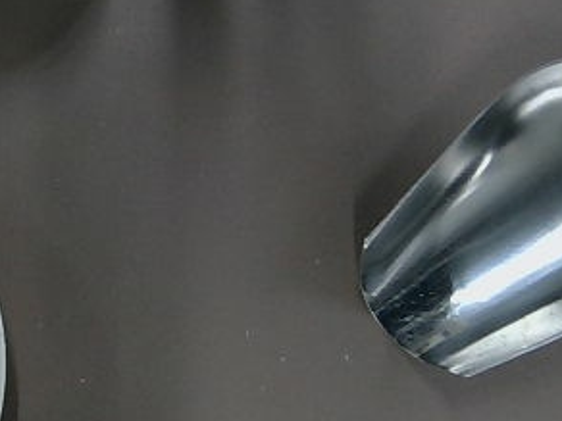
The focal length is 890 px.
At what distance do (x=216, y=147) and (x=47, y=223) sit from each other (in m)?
0.083

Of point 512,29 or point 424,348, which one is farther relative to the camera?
point 512,29

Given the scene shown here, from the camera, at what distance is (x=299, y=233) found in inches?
15.41

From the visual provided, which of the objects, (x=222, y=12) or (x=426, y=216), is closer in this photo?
(x=426, y=216)

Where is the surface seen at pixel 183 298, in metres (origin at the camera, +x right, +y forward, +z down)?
(-0.042, 0.387, 0.039)

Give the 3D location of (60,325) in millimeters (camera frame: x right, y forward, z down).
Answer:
(-97, 384, 51)

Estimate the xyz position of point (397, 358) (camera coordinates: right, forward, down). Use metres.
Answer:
(0.049, 0.388, 0.064)

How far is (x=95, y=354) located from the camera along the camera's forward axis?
0.383 metres

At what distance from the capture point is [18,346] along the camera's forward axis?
0.383m

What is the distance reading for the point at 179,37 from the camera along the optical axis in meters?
0.397

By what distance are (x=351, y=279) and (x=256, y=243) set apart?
0.044 metres

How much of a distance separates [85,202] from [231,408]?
0.111m

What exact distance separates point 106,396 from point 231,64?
6.18 inches

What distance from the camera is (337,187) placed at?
394 mm

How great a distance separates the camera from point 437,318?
1.238 feet

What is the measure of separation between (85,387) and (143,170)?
9.9cm

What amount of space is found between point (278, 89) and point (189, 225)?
0.072 metres

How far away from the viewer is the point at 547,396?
0.390 meters

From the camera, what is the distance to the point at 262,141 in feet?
1.294

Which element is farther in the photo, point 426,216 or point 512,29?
point 512,29

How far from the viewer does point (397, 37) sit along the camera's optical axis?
1.317ft
